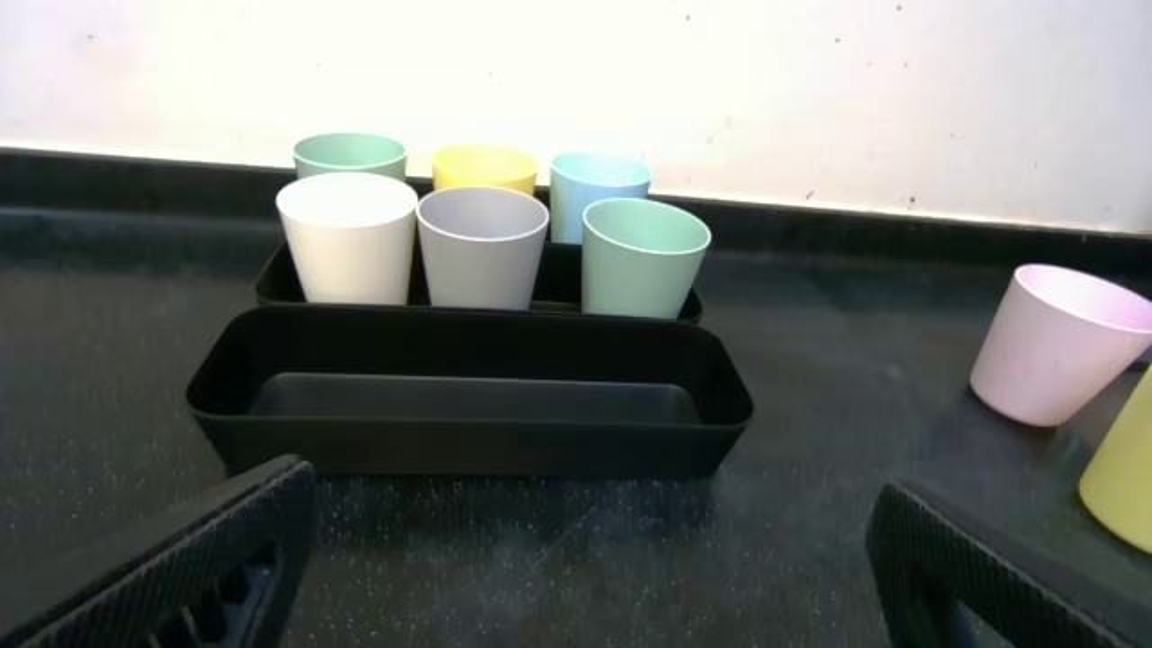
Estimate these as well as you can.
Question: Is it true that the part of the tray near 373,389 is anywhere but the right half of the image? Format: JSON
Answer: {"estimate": "yes"}

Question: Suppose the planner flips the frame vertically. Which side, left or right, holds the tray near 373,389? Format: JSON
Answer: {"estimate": "left"}

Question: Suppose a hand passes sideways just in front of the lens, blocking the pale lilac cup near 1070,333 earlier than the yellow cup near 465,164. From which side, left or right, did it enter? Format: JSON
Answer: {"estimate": "right"}

